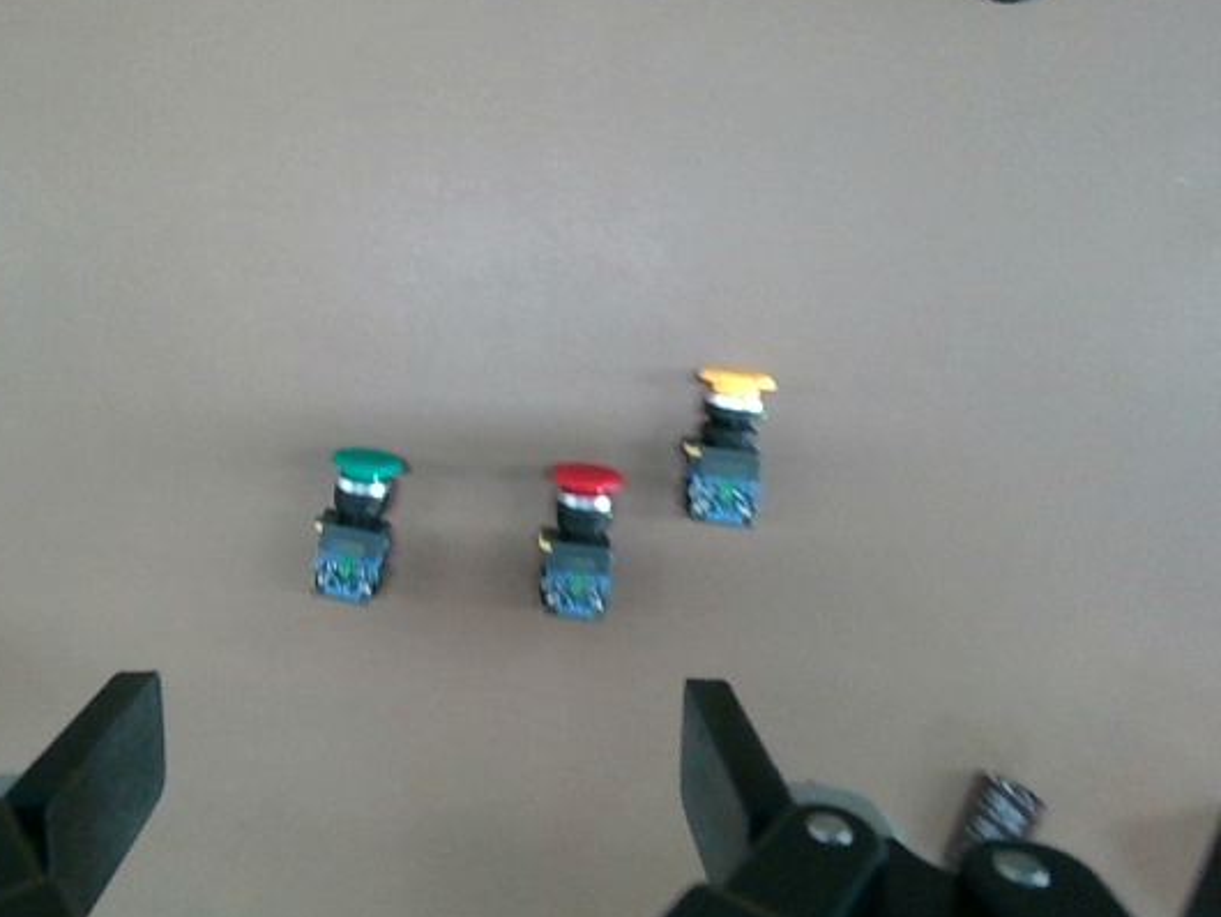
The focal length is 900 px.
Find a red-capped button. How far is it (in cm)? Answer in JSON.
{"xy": [579, 478], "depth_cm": 47.2}
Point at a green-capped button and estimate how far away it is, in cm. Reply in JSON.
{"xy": [358, 464], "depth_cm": 47.1}
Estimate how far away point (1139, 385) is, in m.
0.476
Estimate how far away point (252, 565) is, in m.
0.509
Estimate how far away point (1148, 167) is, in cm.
46.9
